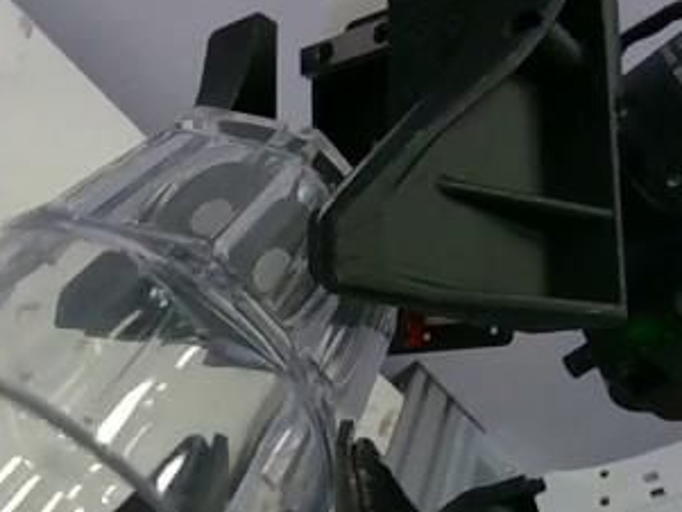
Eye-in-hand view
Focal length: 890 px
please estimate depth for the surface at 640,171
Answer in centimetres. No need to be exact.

27 cm.

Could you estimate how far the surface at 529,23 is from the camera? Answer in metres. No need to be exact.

0.19 m.

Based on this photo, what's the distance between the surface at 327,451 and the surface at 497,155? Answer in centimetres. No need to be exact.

8 cm.

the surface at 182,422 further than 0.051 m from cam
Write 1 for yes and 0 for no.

1

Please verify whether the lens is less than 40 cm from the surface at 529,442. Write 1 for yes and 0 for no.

0

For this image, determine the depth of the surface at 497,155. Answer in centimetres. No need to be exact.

19 cm.

